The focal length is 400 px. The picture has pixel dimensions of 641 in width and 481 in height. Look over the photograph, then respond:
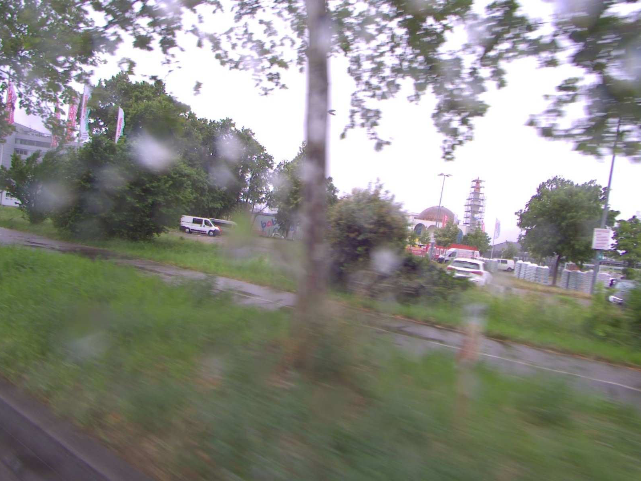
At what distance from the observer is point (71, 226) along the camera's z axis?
60.2ft

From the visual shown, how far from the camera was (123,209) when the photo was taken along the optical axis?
18.5 metres

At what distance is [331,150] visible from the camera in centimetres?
367

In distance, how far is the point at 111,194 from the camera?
18253 millimetres

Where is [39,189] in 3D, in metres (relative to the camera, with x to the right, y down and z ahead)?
(-17.15, -2.98, 24.85)

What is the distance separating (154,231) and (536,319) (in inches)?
715

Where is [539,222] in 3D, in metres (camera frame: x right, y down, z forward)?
(15.24, -1.20, 26.98)

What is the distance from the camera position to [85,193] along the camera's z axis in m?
17.6

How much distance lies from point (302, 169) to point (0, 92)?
526 inches

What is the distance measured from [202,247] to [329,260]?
18732 mm

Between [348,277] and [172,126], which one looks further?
[348,277]

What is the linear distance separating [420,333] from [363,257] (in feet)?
12.5

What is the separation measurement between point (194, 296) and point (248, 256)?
35.9 ft

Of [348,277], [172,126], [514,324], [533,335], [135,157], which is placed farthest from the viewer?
[135,157]

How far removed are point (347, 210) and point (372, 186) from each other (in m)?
2.01

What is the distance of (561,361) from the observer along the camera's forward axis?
680 centimetres

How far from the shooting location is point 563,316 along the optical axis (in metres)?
9.60

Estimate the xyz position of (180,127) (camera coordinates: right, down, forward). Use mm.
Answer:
(-2249, -1751, 6506)

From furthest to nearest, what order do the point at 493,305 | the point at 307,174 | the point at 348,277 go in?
1. the point at 307,174
2. the point at 348,277
3. the point at 493,305

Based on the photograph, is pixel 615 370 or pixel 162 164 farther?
pixel 162 164

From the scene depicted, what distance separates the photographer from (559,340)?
7.97 meters

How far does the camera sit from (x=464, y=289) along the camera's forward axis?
1176 cm

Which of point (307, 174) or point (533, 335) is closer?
point (533, 335)
